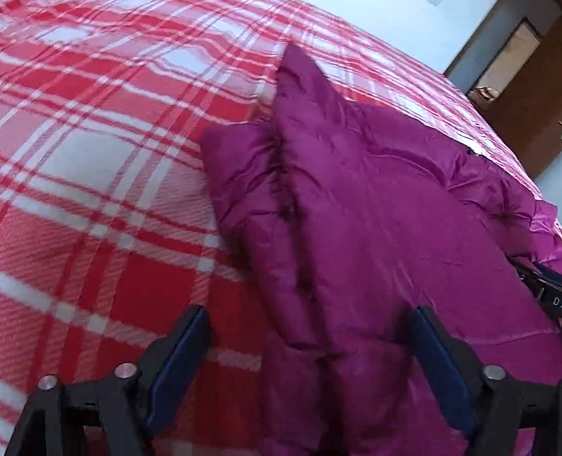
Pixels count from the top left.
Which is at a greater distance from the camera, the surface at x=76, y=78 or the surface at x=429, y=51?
The surface at x=429, y=51.
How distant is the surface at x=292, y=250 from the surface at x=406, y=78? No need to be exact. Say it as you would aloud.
Seventy-three centimetres.
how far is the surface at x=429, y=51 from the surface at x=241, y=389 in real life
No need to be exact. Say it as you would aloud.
Two hundred fifty-five centimetres.
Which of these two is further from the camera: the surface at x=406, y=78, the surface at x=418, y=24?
The surface at x=418, y=24.
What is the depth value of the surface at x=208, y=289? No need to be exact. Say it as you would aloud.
Twelve centimetres.
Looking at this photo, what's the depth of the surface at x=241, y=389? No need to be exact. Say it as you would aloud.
Ten centimetres.
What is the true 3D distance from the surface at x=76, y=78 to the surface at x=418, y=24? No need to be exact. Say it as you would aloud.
Two hundred thirty-seven centimetres.
